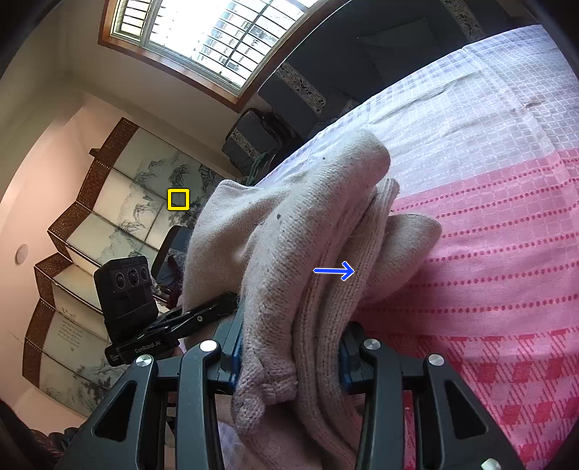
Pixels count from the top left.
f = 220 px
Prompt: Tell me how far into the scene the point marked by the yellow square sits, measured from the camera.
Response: Its depth is about 6.5 ft.

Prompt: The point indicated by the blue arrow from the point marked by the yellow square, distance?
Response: 7.3 ft

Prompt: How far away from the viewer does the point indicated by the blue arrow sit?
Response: It's 0.3 ft away.

